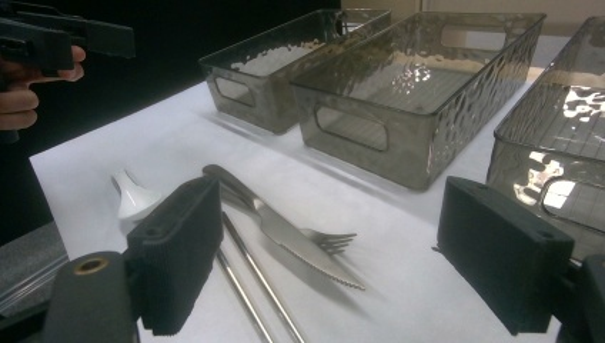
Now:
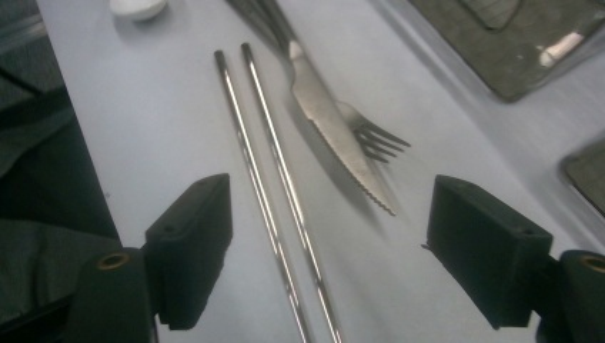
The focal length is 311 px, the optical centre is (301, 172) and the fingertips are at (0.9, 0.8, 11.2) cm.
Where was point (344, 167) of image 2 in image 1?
[313, 268]
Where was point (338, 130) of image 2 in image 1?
[303, 245]
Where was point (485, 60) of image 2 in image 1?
[394, 171]
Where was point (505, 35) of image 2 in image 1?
[392, 150]
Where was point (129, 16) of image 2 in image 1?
[130, 218]
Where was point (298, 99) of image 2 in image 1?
[267, 233]
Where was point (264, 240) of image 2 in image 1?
out of view
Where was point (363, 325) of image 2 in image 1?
out of view
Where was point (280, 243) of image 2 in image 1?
out of view
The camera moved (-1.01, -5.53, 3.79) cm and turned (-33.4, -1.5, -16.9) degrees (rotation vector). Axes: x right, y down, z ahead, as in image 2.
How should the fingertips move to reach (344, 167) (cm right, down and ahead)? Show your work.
Match in image 1: (313, 268)
Lens distortion: small
Without the rotation = (313, 268) rotated by (33.4, 1.5, 16.9) degrees = (320, 85)
Disparity in y = 85 − 167 = -82 px
Pixels from centre = 85 − 172 = -87 px
Depth = (focal length × move down − pixels from centre × move ahead) ÷ disparity = (311 × (-5.53) − (-87) × 3.79) ÷ (-82) = (-1719.83 − (-329.73)) ÷ (-82) = -1390.1 ÷ (-82) = 17.0 cm
Right of the camera = (x − centre x) × depth ÷ focal length = (344 − 301) × 17.0 ÷ 311 = 2.4 cm
Down from the camera = (y − centre y) × depth ÷ focal length = (167 − 172) × 17.0 ÷ 311 = -0.3 cm
Offset = (right, down, depth) − fingertips = (2.4, -0.3, 17.0) − (0.9, 0.8, 11.2) = (1.5, -1.1, 5.8) cm
Between the fingers? no
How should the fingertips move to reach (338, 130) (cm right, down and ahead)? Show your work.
Match in image 1: (303, 245)
Lens distortion: small
Without the rotation = (303, 245) rotated by (33.4, 1.5, 16.9) degrees = (317, 59)
Disparity in y = 59 − 130 = -71 px
Pixels from centre = 59 − 172 = -113 px
Depth = (focal length × move down − pixels from centre × move ahead) ÷ disparity = (311 × (-5.53) − (-113) × 3.79) ÷ (-71) = (-1719.83 − (-428.27)) ÷ (-71) = -1291.56 ÷ (-71) = 18.2 cm
Right of the camera = (x − centre x) × depth ÷ focal length = (338 − 301) × 18.2 ÷ 311 = 2.2 cm
Down from the camera = (y − centre y) × depth ÷ focal length = (130 − 172) × 18.2 ÷ 311 = -2.5 cm
Offset = (right, down, depth) − fingertips = (2.2, -2.5, 18.2) − (0.9, 0.8, 11.2) = (1.3, -3.3, 7.0) cm
Between the fingers? no
